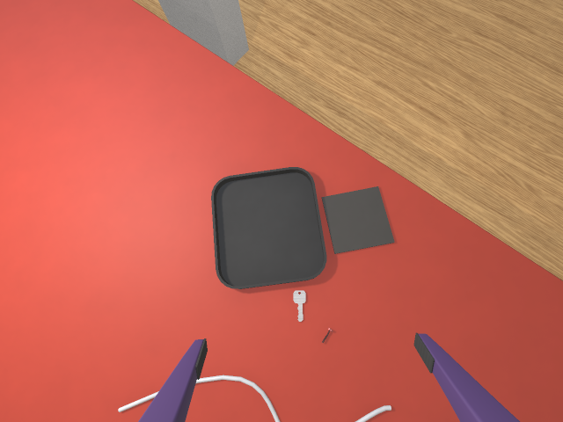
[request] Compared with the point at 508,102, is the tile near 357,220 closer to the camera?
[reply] Yes.
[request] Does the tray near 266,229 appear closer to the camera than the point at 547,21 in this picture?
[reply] Yes.
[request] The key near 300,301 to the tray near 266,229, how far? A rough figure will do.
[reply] 12 centimeters.
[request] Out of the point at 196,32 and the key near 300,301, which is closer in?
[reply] The key near 300,301.
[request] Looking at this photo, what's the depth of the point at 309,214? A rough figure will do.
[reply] 47 centimeters.
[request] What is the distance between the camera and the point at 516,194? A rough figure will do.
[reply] 114 centimeters.
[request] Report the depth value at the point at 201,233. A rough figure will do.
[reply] 48 centimeters.
